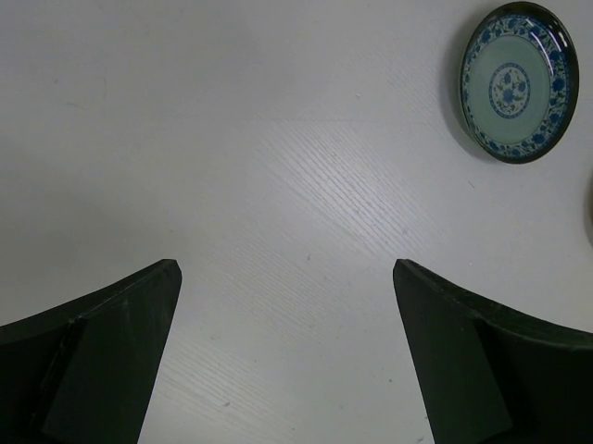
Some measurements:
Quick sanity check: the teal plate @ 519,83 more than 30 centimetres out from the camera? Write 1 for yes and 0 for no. 1
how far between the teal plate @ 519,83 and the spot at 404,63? 13.3 centimetres.
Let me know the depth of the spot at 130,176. 26.7 centimetres.
